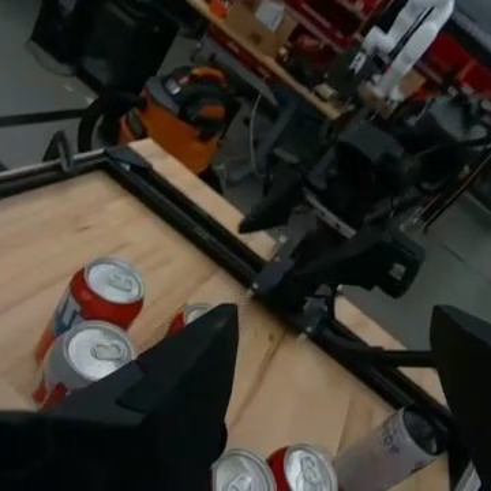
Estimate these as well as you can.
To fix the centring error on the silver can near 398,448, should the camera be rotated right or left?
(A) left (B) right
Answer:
B
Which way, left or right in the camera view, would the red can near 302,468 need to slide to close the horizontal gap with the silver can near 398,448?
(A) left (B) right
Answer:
B
